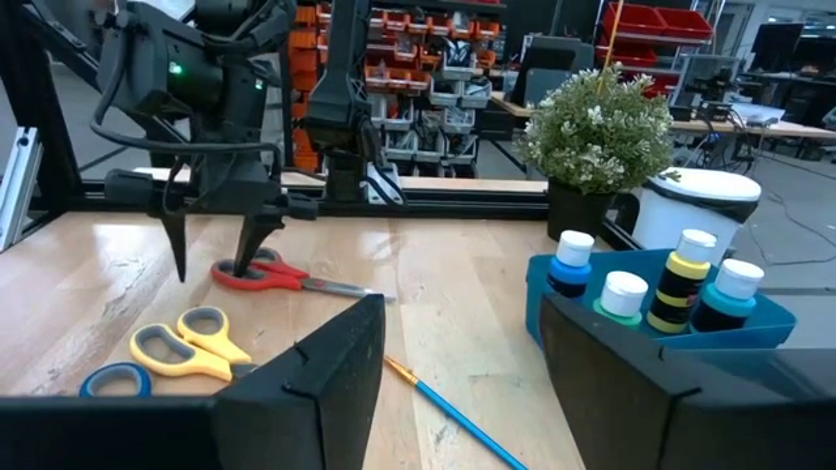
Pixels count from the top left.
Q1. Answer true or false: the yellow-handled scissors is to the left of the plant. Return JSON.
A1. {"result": "true"}

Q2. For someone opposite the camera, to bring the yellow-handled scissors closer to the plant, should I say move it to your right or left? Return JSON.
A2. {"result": "left"}

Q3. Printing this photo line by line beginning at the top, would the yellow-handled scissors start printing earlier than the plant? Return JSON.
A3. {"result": "no"}

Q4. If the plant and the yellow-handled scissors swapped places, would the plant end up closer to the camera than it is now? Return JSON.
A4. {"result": "yes"}

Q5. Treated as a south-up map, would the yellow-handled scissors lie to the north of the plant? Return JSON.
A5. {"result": "yes"}

